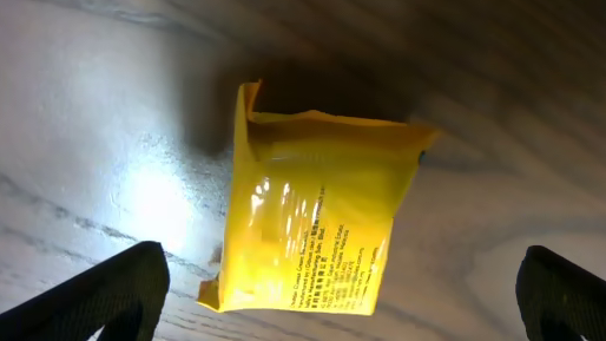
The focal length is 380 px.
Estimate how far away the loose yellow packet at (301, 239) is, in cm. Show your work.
Actual span ≈ 5.7 cm
Opposite edges: (282, 309), (335, 116)
Span in pixels = √((335 − 282)² + (309 − 116)²) = 200 px
Distance from the camera = focal length × actual span ÷ span in pixels = 380 × 5.7 ÷ 200 = 10.8 cm
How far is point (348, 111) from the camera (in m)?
0.127
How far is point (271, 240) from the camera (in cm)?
10.3
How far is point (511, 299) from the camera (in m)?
0.165
